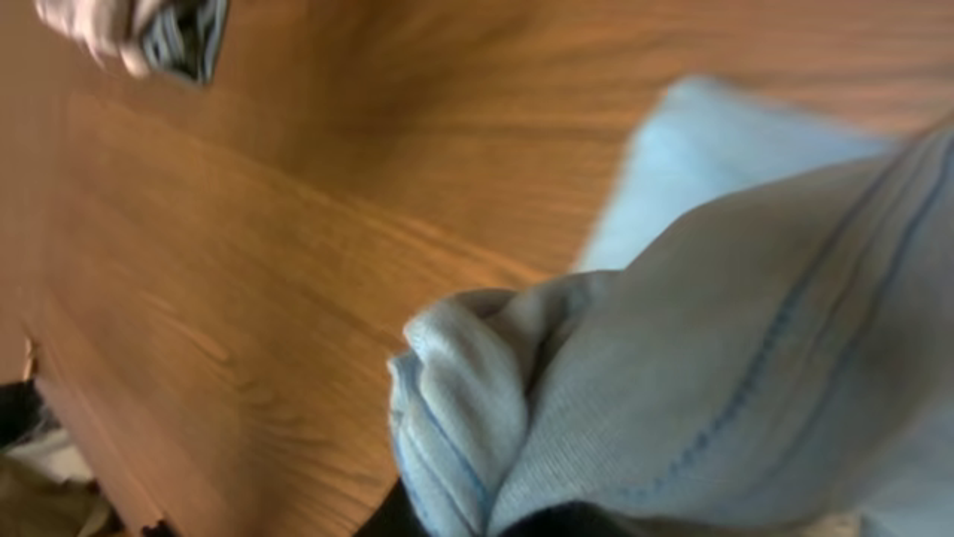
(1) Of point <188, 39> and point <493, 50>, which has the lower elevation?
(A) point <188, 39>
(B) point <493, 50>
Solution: B
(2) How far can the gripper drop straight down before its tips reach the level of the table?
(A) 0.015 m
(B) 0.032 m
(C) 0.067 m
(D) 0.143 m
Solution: D
